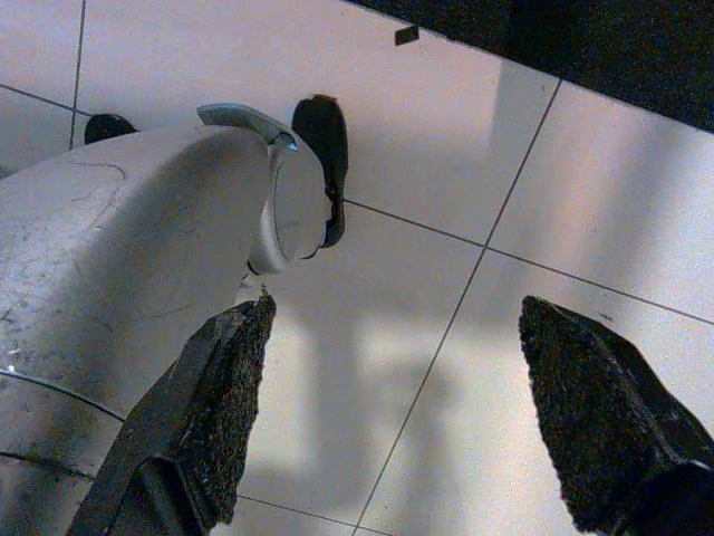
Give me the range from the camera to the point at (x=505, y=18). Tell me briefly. 55.4 centimetres from the camera.
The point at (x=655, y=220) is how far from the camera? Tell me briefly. It's 59.9 centimetres away.
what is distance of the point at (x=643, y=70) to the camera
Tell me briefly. Looks like 55.9 centimetres.
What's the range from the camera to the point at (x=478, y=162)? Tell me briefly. About 59.1 centimetres from the camera.
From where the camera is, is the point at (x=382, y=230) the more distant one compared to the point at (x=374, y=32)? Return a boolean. true
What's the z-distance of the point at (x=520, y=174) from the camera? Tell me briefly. I'd say 59.8 centimetres.
